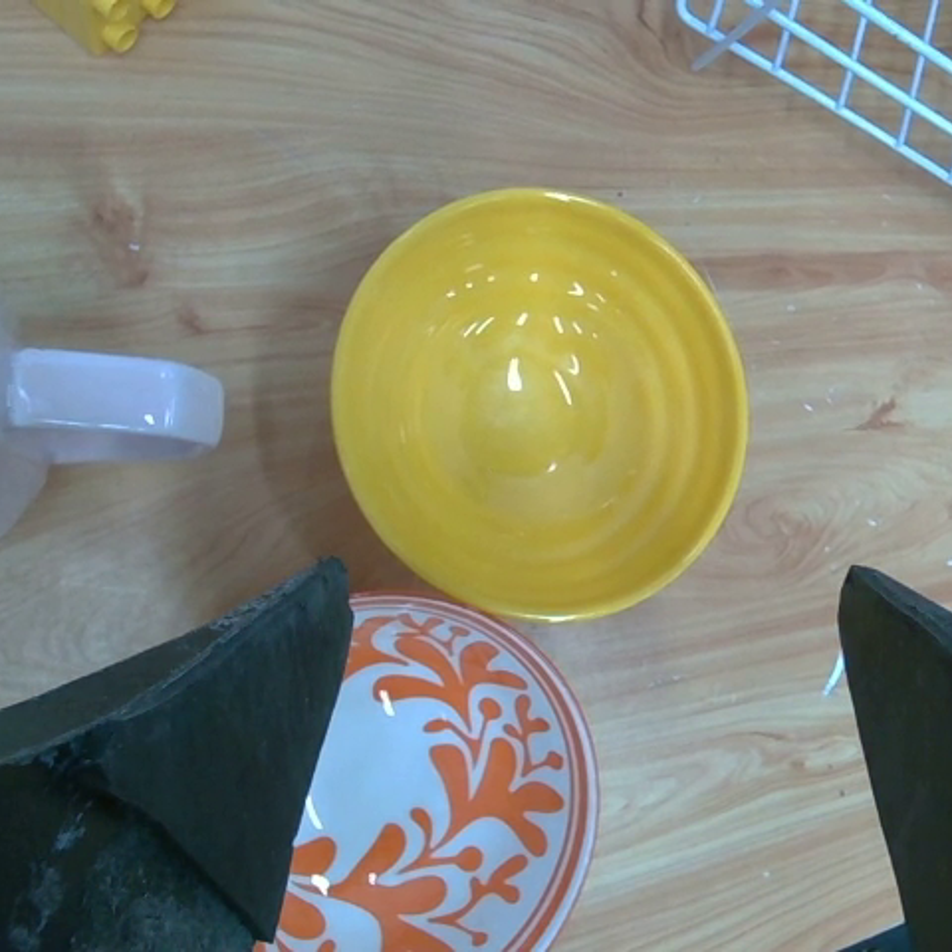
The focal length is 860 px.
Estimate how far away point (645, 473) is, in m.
0.279
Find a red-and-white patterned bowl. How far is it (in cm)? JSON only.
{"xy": [441, 794], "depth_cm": 25.8}
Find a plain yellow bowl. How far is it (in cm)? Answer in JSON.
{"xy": [540, 397], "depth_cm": 27.9}
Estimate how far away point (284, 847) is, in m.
0.119
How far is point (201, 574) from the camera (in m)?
0.252
